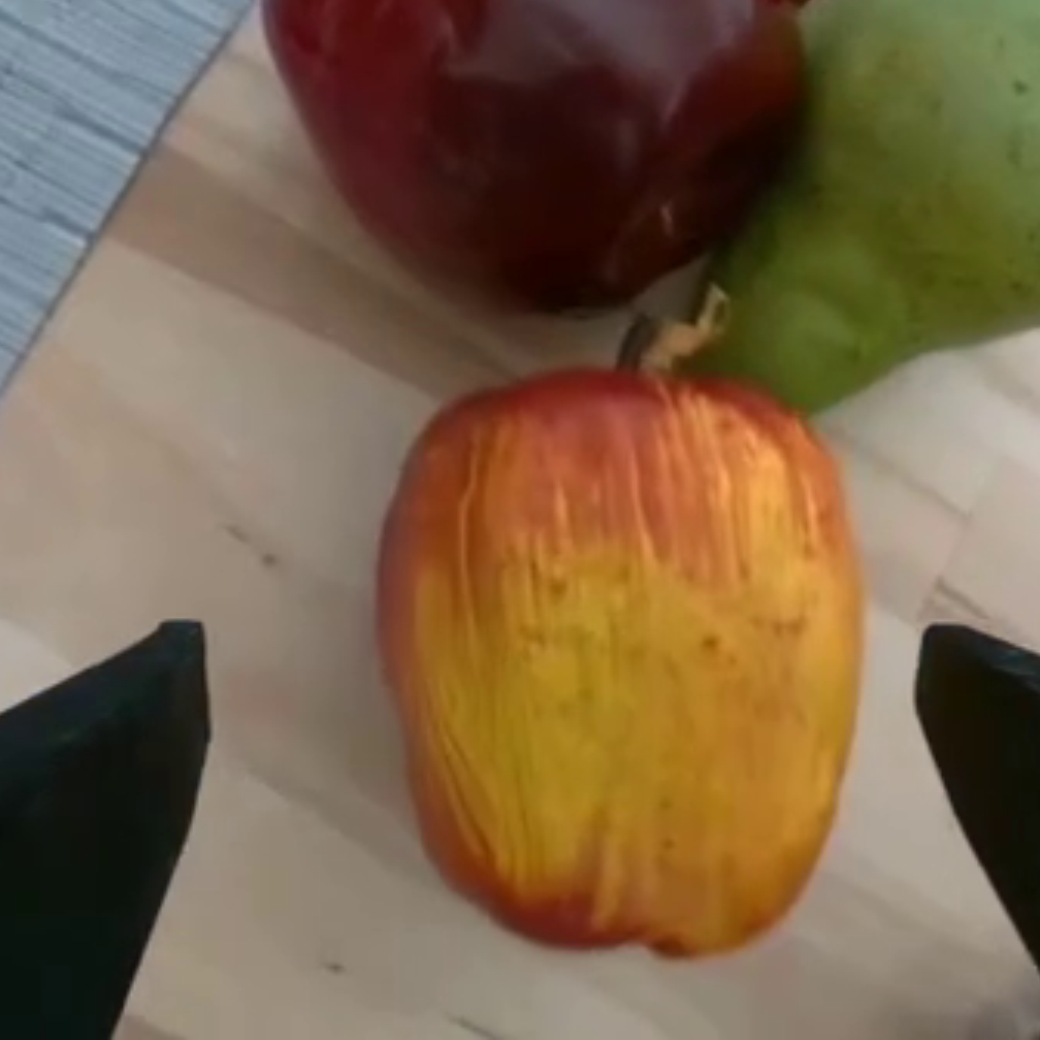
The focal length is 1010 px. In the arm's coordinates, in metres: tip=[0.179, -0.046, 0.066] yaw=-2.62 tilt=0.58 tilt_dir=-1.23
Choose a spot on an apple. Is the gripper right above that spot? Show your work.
Apple: pixel (623, 654)
Spot straight below the gripper: (548, 668)
Offset right in the picture ≈ 0.010 m
Offset up in the picture ≈ 0.001 m
Picture right, in the arm's axes = (cos(yaw), sin(yaw)) = (cos(-2.62), sin(-2.62)) = (-0.867, -0.498)
Picture up, in the arm's axes = (-sin(yaw), cos(yaw)) = (0.498, -0.867)
Move = offset right * picture right + offset up * picture up = 0.010 * (-0.867, -0.498) + 0.001 * (0.498, -0.867) = (-0.008, -0.006) m
Goal = tip + move = (0.179, -0.046) + (-0.008, -0.006) = (0.171, -0.052) m
Length of the move = sqrt((-0.008)^2 + (-0.006)^2) = 0.010 m
Lined up (within 0.02 m)? 0.010 < 0.02, so yes
